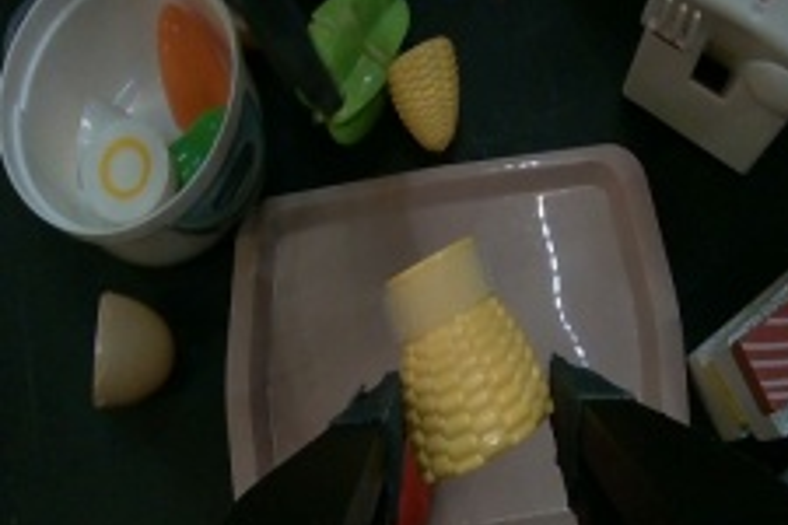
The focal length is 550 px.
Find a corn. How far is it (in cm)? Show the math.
Pixel: (425, 85)
Endpoints: (390, 92), (457, 92)
Apparent size = 457 − 390 = 67 px
Real size ≈ 3.5 cm
Depth = focal length × real size / apparent size = 550 × 3.5 / 67 = 28.7 cm
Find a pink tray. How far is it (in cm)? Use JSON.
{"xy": [572, 243], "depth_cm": 30.2}
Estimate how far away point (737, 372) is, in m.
0.234
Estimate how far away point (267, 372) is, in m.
0.292
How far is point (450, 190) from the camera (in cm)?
30.5
